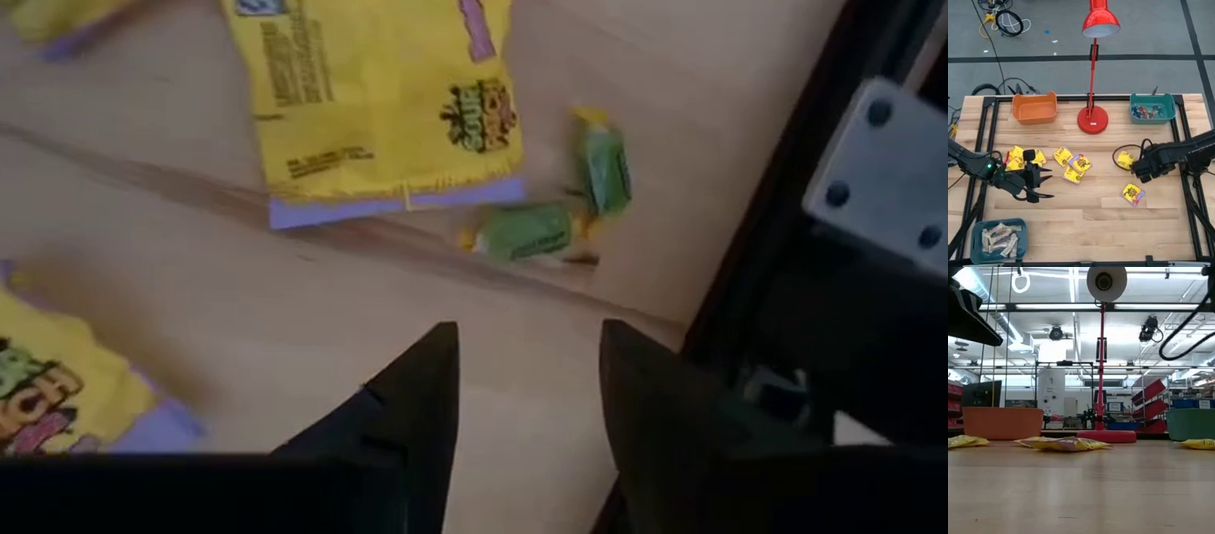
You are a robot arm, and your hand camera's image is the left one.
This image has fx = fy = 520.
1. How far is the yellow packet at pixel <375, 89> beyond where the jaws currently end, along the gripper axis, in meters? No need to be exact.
Approx. 0.06 m.
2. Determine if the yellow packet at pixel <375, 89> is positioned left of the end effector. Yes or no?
Yes
